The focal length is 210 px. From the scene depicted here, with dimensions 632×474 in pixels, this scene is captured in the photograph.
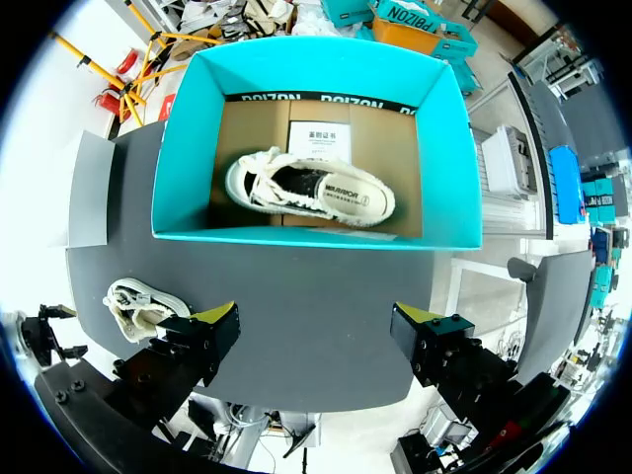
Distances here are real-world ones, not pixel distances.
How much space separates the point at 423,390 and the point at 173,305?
5.550 ft

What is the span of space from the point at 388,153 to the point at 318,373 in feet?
1.46

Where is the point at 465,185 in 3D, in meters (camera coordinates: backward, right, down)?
(-0.222, 0.199, -0.066)

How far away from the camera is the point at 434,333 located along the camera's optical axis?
0.223ft

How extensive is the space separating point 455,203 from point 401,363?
33.6 centimetres

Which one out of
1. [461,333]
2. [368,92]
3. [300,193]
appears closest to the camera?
[461,333]

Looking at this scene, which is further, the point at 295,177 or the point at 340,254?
the point at 340,254

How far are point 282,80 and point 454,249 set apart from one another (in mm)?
362

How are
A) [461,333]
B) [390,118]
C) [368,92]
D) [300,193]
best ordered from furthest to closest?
1. [390,118]
2. [368,92]
3. [300,193]
4. [461,333]

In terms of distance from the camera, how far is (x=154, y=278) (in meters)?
0.35

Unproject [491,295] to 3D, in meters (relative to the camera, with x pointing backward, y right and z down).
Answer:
(-1.048, 1.239, 0.436)

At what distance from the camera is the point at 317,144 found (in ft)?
1.14

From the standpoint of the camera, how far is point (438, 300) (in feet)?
3.45

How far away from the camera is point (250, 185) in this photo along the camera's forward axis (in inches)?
11.35

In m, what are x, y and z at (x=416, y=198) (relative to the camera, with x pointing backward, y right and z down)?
(-0.345, 0.180, -0.064)

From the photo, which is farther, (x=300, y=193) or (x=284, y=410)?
(x=284, y=410)

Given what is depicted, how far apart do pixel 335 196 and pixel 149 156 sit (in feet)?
1.43

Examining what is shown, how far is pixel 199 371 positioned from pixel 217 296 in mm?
326

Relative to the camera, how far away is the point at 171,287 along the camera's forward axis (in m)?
0.35

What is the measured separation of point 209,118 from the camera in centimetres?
29.2

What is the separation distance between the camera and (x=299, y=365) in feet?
1.16

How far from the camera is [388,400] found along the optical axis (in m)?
0.36

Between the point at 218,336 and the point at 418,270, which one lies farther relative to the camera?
the point at 418,270
